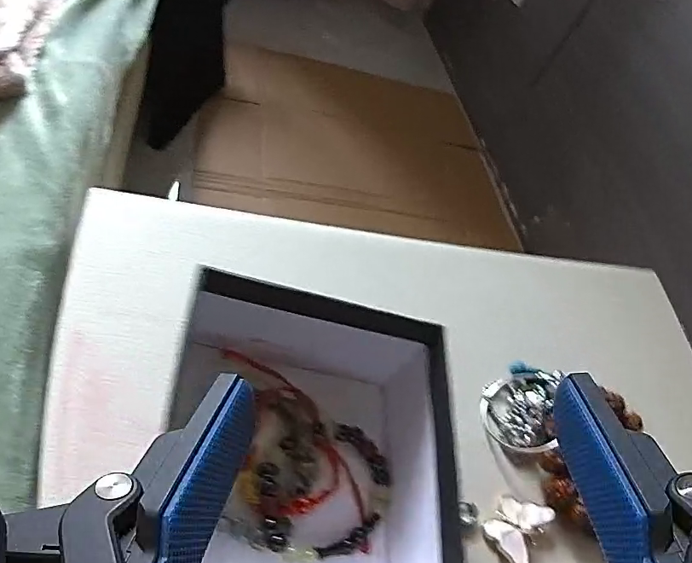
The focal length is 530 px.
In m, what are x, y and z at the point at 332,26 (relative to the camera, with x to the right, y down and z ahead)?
(-0.050, -0.721, 1.367)

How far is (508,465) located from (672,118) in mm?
751

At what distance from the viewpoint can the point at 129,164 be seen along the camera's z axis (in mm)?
847

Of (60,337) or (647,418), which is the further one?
(647,418)

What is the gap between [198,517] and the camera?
84 mm

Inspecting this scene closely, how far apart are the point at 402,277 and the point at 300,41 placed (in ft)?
3.755

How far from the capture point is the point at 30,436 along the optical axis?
7.49 inches

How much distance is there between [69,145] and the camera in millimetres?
284

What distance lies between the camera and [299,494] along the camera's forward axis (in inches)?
7.92

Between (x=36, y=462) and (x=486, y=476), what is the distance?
0.693 ft

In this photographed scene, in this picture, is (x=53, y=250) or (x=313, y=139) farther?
(x=313, y=139)

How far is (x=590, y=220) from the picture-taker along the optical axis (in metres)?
0.901

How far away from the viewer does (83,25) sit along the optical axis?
13.48 inches

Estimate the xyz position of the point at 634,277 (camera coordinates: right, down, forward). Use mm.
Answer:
(236, 0, 386)

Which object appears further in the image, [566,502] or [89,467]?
[566,502]

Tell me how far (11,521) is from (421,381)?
0.548ft

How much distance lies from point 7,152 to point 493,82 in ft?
3.947

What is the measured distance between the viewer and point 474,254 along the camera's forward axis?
13.26 inches

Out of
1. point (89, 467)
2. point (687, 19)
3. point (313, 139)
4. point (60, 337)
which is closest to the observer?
point (89, 467)

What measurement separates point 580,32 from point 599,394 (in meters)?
1.083

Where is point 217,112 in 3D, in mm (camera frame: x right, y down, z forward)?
(-264, -335, 999)

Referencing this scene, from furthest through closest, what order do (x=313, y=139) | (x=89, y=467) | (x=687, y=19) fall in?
(x=313, y=139), (x=687, y=19), (x=89, y=467)

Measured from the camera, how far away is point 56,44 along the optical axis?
0.313 m
